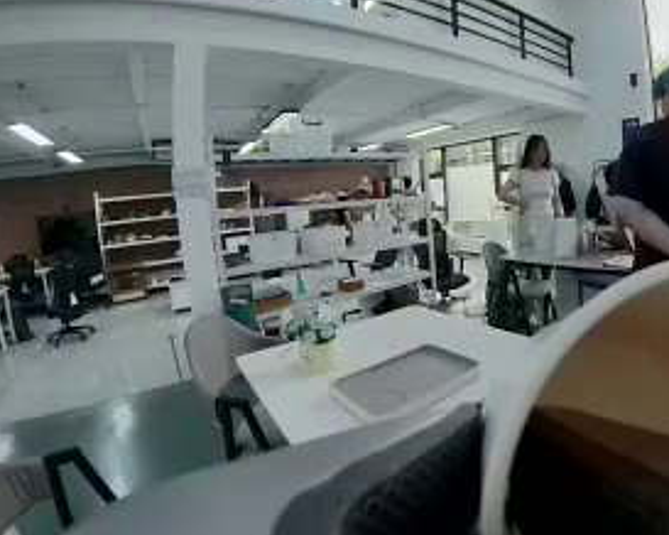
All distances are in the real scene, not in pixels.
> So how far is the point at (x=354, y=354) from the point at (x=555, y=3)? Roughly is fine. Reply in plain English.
The straight-line distance between the point at (x=354, y=354) and the point at (x=555, y=3) is 633 centimetres.
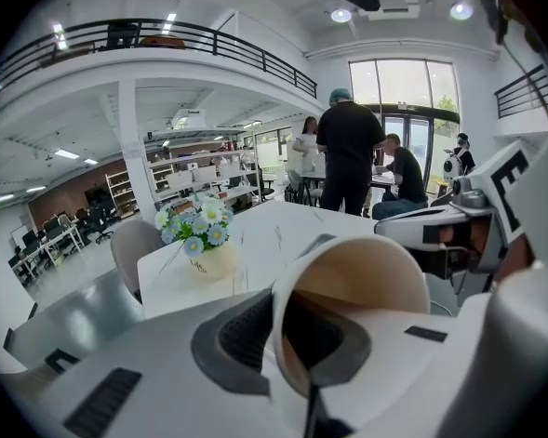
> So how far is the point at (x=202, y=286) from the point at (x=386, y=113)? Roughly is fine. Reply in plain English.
The straight-line distance between the point at (x=202, y=286) and the point at (x=386, y=113) is 582 centimetres.
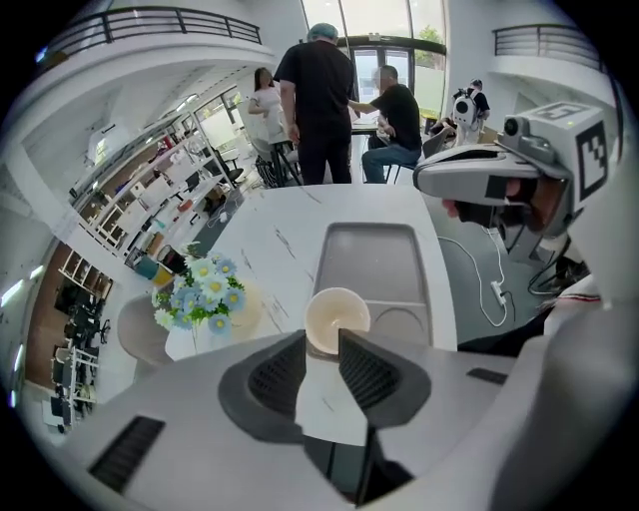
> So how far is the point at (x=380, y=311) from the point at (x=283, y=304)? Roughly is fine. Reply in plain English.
The straight-line distance between the point at (x=380, y=311) and the point at (x=283, y=304) is 20 centimetres.
